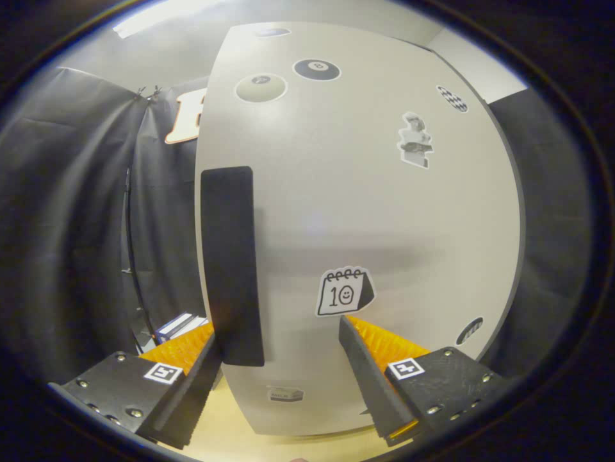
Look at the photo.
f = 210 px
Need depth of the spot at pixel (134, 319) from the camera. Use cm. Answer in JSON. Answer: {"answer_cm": 51.8}
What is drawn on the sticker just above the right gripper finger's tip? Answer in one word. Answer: Calendar
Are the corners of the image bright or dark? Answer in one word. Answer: Dark
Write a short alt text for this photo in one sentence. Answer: A two-fingered gripper reaches toward a pale door with a long black handle and several stickers.
